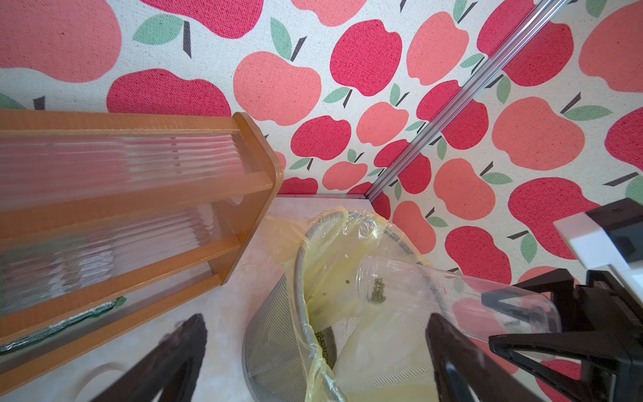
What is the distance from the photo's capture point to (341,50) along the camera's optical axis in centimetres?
44.6

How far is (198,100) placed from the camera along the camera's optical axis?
395 mm

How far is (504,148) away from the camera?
23.96 inches

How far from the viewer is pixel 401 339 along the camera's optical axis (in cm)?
32.2

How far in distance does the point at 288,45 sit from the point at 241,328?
487mm

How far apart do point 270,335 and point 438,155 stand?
0.714 m

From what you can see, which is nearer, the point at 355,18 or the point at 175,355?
the point at 175,355

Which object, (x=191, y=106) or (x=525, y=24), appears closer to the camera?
(x=191, y=106)

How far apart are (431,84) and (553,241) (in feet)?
1.539

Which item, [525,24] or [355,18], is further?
[525,24]

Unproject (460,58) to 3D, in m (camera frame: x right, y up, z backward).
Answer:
(0.377, 0.341, -0.590)

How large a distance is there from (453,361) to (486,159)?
2.391 feet

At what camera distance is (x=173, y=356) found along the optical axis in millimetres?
73

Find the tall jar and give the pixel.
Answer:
(435, 288)

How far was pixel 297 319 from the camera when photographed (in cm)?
20.3

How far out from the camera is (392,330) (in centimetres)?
33.5

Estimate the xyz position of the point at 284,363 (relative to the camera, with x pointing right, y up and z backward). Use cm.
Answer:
(-3.8, -18.1, -26.0)

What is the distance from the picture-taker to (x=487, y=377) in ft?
0.209
